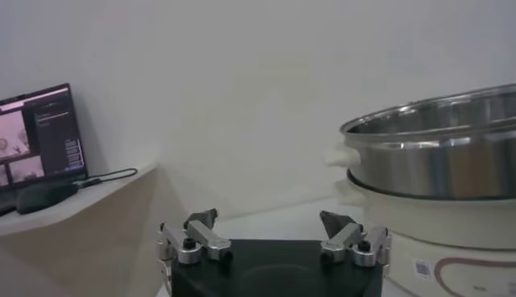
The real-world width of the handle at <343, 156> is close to 1.9in.
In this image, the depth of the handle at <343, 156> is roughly 13.7in.
